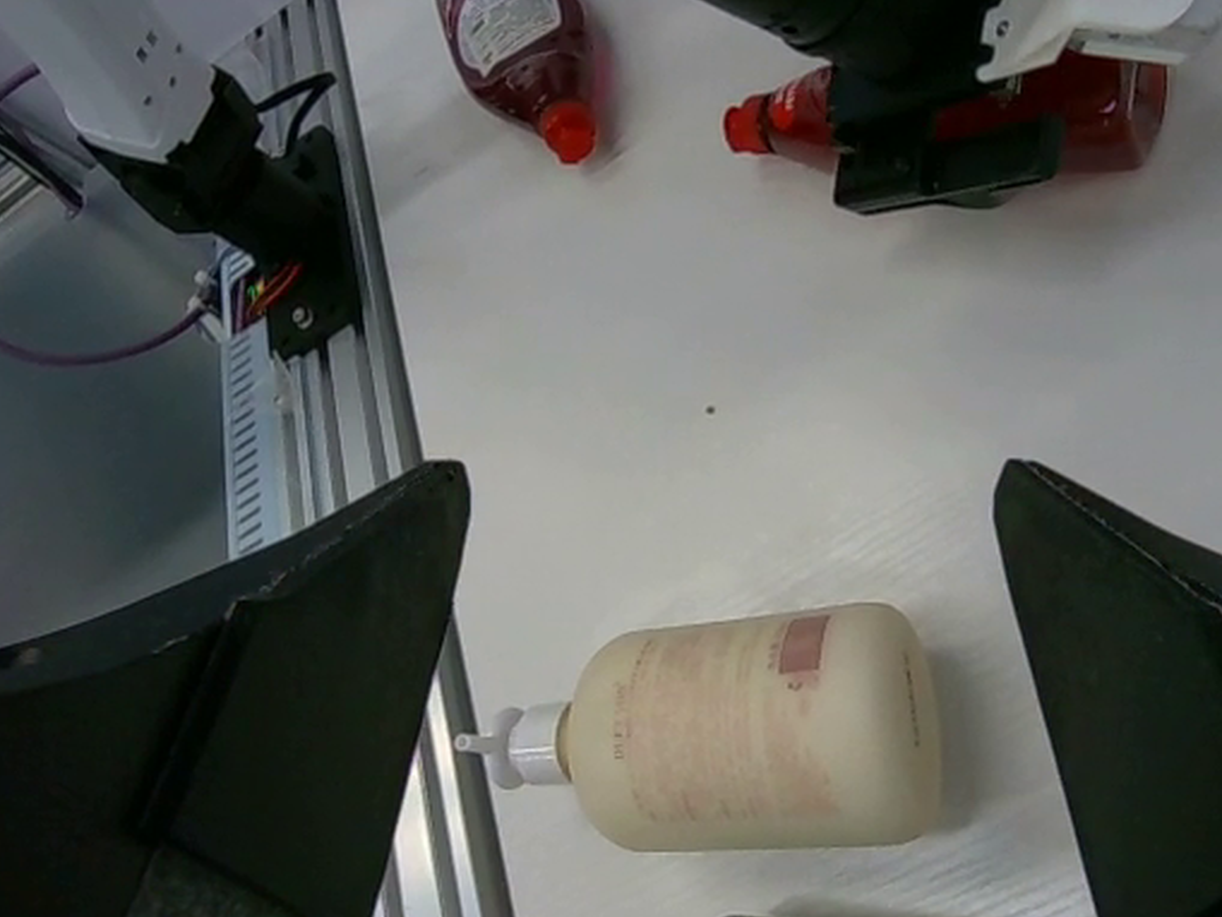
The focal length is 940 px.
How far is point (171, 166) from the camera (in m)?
0.531
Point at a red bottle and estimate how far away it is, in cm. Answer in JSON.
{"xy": [514, 22], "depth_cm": 57.9}
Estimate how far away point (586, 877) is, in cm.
37.5
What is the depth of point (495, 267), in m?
0.560
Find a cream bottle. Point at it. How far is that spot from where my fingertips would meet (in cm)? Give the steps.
Where the fingertips would meet: pixel (728, 486), depth ~ 14.9 cm
Cream bottle: pixel (781, 730), depth ~ 29.0 cm
Ahead = object depth - fingertip depth = 29.0 - 14.9 = 14.1 cm
Right of the fingertips ~ 1.5 cm
Down from the fingertips ~ 9.4 cm
Straight-line distance = sqrt(ahead**2 + right**2 + down**2) = sqrt(14.1**2 + 1.5**2 + 9.4**2) = 17.0 cm
